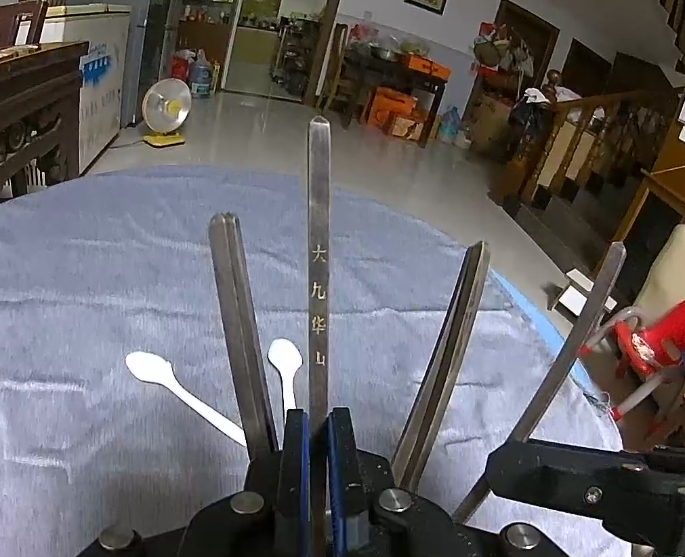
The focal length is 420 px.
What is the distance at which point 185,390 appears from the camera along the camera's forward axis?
30.3cm

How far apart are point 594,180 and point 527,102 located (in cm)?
88.7

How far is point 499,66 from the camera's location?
421.5cm

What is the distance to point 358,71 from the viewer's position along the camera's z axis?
3862mm

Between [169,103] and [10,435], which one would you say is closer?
[10,435]

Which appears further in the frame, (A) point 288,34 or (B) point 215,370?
(A) point 288,34

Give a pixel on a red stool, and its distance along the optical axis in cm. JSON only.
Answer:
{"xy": [664, 337], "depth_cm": 133.5}

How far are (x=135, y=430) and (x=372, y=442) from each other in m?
0.184

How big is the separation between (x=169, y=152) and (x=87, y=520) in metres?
2.443

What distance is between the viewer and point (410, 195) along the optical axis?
106.11 inches

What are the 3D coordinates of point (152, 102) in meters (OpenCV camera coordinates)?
(-1.111, -1.079, 2.152)

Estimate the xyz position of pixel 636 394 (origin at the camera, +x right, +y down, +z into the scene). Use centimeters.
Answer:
(107.5, 38.5, 118.6)

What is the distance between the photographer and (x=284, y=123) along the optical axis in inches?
134.13

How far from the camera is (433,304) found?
1.663 feet

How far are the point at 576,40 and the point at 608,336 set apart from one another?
14.231 feet

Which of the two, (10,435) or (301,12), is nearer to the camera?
(10,435)

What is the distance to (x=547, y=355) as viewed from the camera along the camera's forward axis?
480mm

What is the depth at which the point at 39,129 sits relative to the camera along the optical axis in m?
0.597
